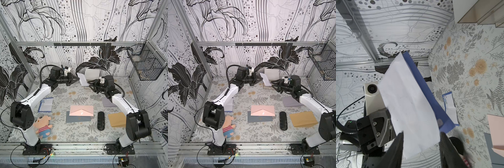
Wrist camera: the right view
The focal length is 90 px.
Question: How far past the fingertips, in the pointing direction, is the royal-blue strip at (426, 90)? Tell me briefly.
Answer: The approach-axis offset between the TCP and the royal-blue strip at (426, 90) is 4.0 centimeters.

